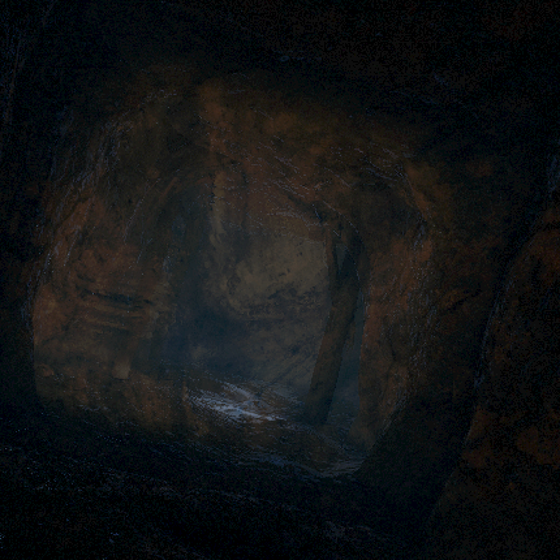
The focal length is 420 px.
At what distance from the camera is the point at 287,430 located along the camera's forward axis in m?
6.84

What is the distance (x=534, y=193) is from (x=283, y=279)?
31.6 feet

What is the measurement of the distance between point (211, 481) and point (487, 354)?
3077 mm

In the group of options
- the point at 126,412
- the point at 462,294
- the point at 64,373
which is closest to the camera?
the point at 462,294

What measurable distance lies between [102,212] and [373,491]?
583cm

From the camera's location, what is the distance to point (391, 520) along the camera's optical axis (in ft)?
14.2

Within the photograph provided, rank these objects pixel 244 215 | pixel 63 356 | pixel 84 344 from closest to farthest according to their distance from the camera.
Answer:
pixel 63 356
pixel 84 344
pixel 244 215

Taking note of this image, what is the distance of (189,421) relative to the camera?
6086 mm

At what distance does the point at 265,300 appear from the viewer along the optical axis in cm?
1377

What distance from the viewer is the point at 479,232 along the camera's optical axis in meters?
5.05

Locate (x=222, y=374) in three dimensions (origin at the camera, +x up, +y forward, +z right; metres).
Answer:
(-2.63, 11.56, -1.59)

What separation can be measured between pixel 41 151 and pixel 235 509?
4145 mm

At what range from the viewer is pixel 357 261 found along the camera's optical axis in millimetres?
8774

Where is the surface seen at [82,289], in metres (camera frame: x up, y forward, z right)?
(-0.18, 7.35, -3.42)

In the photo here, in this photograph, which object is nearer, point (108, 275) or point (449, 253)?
point (449, 253)

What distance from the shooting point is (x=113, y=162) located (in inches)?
266

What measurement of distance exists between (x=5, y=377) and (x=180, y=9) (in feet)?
13.8

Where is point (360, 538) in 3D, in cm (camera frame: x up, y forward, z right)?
(-234, 368, 73)

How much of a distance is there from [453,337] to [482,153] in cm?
239

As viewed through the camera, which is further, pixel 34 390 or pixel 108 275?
pixel 108 275

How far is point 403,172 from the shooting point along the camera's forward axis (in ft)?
20.6

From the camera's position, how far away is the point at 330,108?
208 inches

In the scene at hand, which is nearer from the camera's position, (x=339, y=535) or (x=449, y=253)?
(x=339, y=535)
